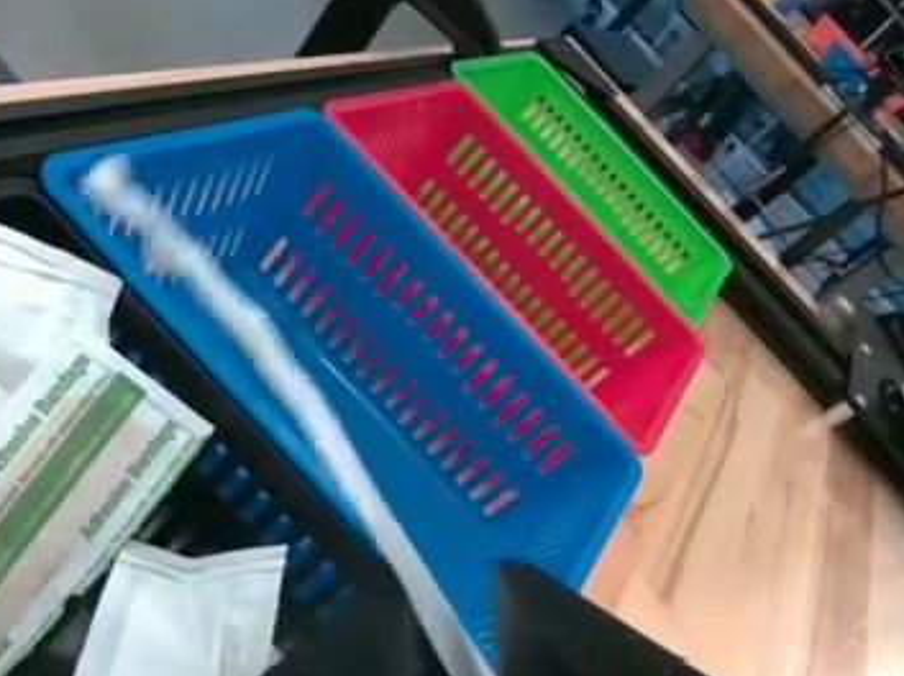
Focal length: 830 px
Input: If this photo were placed immediately to the right of another photo, would the white packet near (180, 633) be closer to the join than to this photo's outer edge? Return JSON.
Output: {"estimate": "yes"}
Input: If I flick the green-and-white packet near (49, 492) sideways toward whichever left-or-right border of the image is closest, does it go left or right? Return JSON.
Output: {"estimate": "left"}
Input: To tow the white packet near (180, 633) toward the nearer side edge of the picture, do you pull it left? Return JSON.
Output: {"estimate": "yes"}
